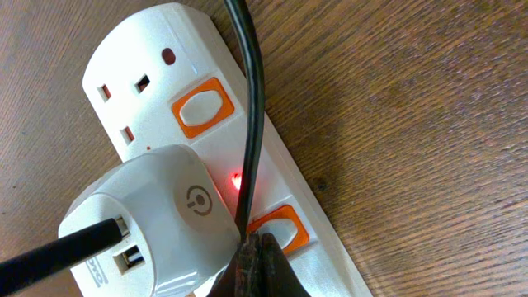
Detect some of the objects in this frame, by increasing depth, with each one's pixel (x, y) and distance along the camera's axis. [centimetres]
black cable: [25, 270], 5.9 cm
black cable: [238, 12], 7.4 cm
white power adapter: [179, 228], 7.9 cm
white power strip: [165, 75], 10.8 cm

